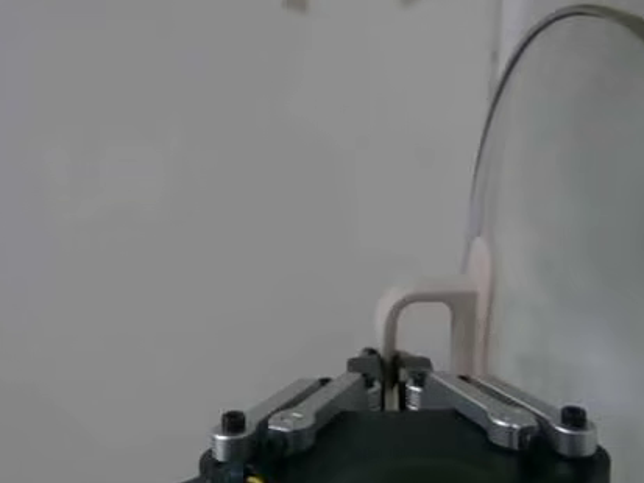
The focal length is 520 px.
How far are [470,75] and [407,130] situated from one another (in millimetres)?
89

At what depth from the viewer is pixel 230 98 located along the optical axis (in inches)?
22.04

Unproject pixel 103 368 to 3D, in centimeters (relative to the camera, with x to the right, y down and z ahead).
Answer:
(-26.2, 15.3, 63.5)

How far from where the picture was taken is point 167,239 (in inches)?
23.52

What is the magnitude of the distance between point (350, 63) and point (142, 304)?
363mm

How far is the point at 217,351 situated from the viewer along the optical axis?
2.070 feet

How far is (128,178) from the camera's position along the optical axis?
22.83 inches

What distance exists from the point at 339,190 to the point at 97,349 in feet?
1.133

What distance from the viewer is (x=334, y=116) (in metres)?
0.564

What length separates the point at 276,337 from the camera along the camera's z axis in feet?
2.054

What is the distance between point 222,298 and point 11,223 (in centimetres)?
24.1

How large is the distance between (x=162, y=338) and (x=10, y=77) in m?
0.322

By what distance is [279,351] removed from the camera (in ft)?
2.067

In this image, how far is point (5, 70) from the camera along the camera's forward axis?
53.8cm

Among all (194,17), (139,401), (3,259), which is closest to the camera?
(194,17)

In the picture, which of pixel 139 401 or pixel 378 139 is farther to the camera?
pixel 139 401

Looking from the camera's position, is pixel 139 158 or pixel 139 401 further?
pixel 139 401

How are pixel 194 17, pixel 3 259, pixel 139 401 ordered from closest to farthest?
pixel 194 17 < pixel 3 259 < pixel 139 401

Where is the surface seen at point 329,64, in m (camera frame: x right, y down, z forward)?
(0.009, -0.189, 0.551)

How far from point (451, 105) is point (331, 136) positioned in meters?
0.137

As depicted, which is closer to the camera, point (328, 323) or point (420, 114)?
point (420, 114)

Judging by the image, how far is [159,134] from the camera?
56.9 centimetres

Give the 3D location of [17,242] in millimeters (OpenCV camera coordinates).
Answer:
(-337, 1, 592)
